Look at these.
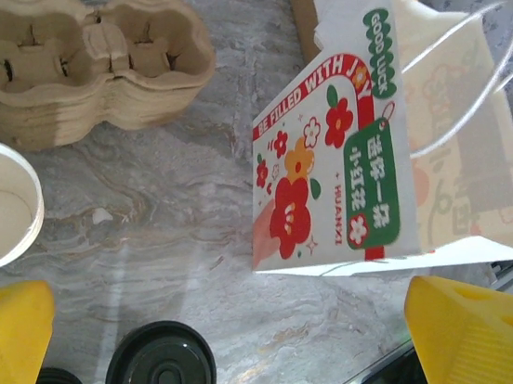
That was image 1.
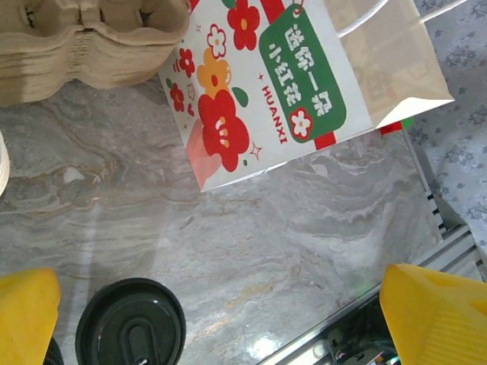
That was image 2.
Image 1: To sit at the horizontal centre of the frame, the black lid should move right.
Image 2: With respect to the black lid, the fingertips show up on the right side of the frame.
